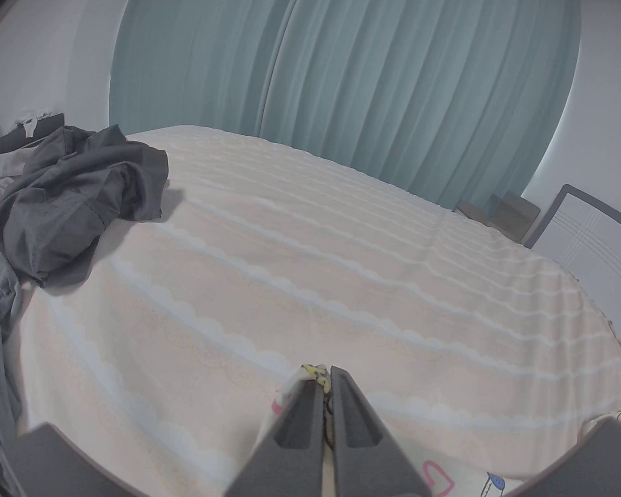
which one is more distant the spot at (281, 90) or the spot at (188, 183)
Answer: spot at (281, 90)
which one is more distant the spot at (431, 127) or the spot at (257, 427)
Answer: spot at (431, 127)
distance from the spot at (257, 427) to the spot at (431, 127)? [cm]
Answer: 132.5
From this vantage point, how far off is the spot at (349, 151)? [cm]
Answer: 109.5
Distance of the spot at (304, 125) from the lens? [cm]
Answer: 107.0
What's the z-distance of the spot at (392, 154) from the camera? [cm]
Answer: 104.6
